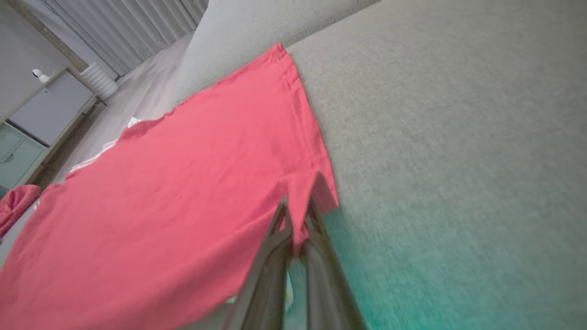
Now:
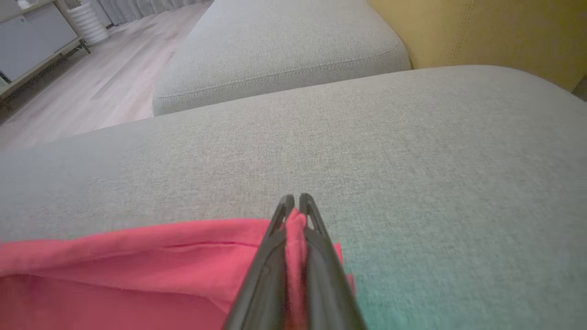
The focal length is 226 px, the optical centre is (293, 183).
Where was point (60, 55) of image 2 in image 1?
[83, 114]
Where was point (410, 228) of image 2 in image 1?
[395, 83]
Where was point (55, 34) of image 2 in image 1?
[74, 96]
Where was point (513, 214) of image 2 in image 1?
[482, 47]
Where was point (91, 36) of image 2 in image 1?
[104, 91]
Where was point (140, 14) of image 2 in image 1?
[140, 60]
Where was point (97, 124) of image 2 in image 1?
hidden
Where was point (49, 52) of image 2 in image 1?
[73, 113]
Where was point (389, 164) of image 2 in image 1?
[372, 54]
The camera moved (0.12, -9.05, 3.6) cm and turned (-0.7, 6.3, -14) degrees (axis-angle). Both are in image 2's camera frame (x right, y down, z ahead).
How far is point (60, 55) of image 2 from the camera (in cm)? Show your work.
In image 1: (83, 114)
Lens distortion: too large to triangulate
Depth by eye ≈ 198.2 cm
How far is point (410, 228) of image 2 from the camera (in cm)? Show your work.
In image 1: (395, 83)
Lens distortion: small
Corrected for the turn = (395, 83) rotated by (0.7, -6.3, 14) degrees = (387, 108)
Shift in y = 108 − 228 = -120 px
Pixels from centre = 108 − 183 = -75 px
Depth = (focal length × move down − pixels from centre × move ahead) ÷ shift = (226 × (-9.05) − (-75) × 3.6) ÷ (-120) = (-2045.3 − (-270)) ÷ (-120) = -1775.3 ÷ (-120) = 14.8 cm
